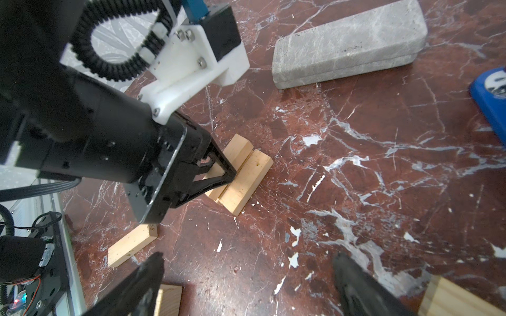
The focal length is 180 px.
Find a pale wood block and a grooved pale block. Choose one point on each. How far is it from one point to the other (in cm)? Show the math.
Pale wood block: pixel (238, 193), depth ≈ 20.7 cm
Grooved pale block: pixel (238, 149), depth ≈ 21.3 cm
Gap in the image plane ≈ 4.8 cm
Depth gap = 21.3 - 20.7 = 0.6 cm
Distance = √(gap in the image plane² + depth gap²) = √(4.8² + 0.6²) = 4.8 cm
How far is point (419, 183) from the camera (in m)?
0.155
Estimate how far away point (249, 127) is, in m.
0.262
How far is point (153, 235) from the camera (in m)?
0.243
